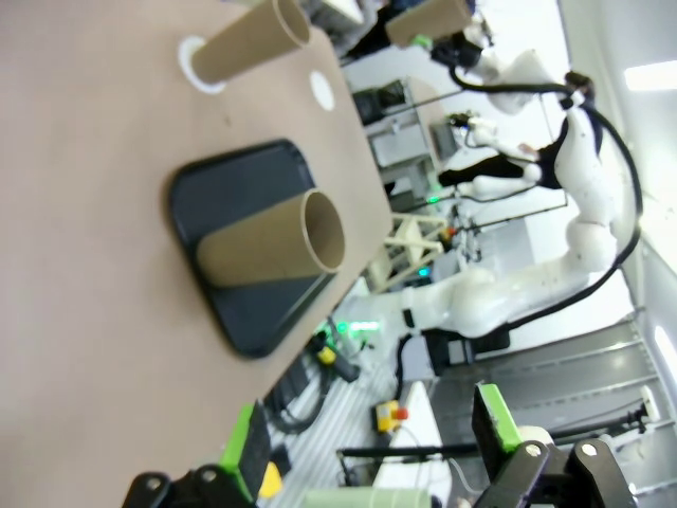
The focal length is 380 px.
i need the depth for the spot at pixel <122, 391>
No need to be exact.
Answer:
31 centimeters
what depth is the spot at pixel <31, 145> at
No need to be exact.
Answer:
26 centimeters
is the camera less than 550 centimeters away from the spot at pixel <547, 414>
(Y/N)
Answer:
Y
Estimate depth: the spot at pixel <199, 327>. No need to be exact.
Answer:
42 centimeters
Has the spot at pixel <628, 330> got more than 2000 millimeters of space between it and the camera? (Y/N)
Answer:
Y
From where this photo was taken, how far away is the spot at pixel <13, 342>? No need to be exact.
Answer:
22 centimeters
